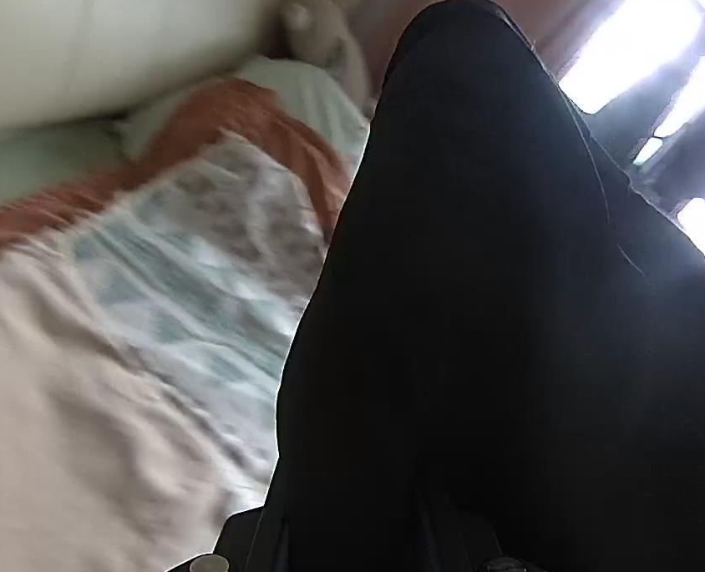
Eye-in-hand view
Which of the surface at x=34, y=544 and the surface at x=420, y=444 is at the greater distance from the camera?
The surface at x=34, y=544 is the farther one.
How far away from the viewer does the surface at x=471, y=96 sit?
It's about 131mm away.
Are the camera and the surface at x=252, y=559 separated by more than 160mm?
No.
Find the distance between the surface at x=5, y=93 and the camera.
About 506mm from the camera.
Distance, the surface at x=193, y=508 to the surface at x=485, y=208?
About 372mm apart.
Between the surface at x=485, y=208 and the surface at x=193, y=508, which is nearer the lens?
The surface at x=485, y=208 is in front.
Checking: how far is the surface at x=252, y=559 from the surface at x=5, y=93?
About 670mm.
